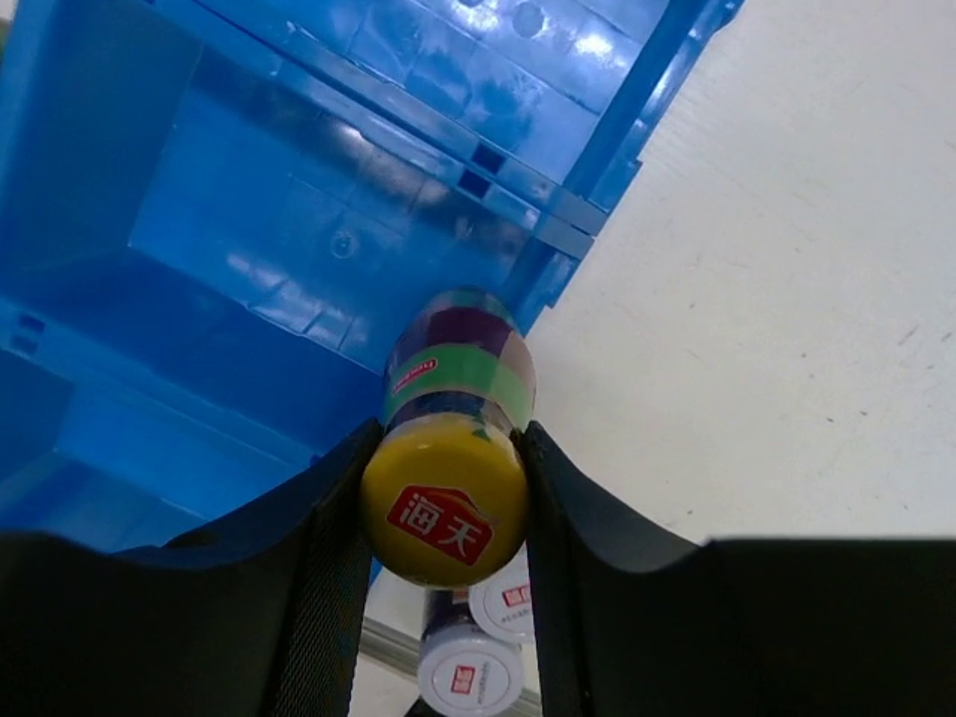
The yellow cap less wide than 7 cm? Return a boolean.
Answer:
true
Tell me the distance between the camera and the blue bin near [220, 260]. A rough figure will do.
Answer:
34 cm
